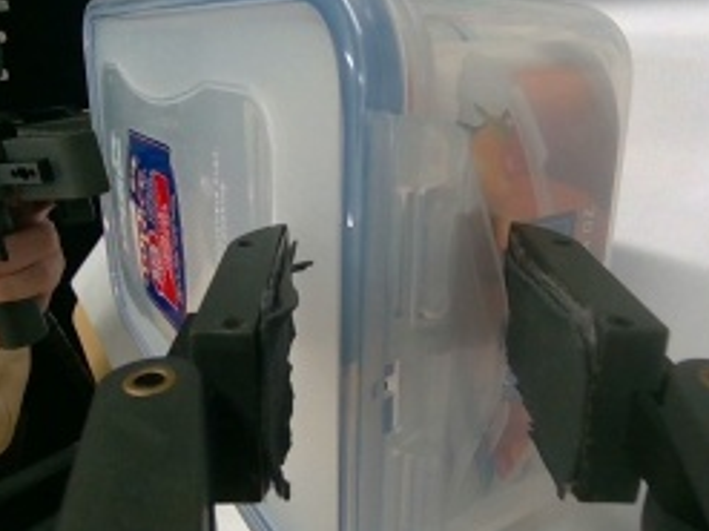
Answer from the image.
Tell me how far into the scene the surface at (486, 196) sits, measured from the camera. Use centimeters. 9.6
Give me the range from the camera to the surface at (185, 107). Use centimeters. 17.3
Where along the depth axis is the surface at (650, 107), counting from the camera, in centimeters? 19.5
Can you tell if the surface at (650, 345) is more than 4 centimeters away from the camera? Yes.
